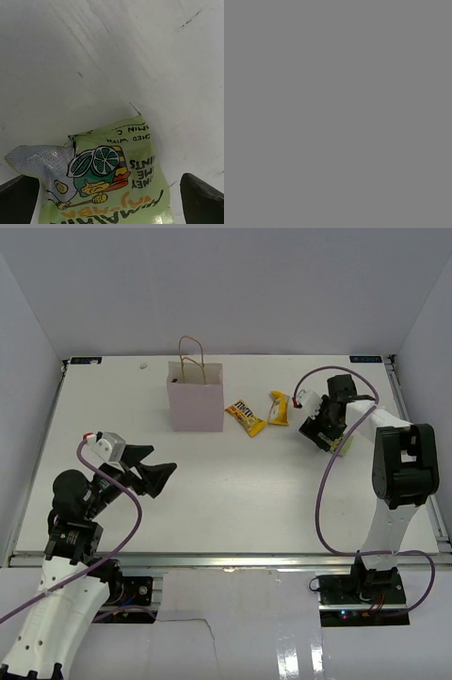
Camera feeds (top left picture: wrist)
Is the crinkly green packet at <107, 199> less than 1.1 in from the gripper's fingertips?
Yes.
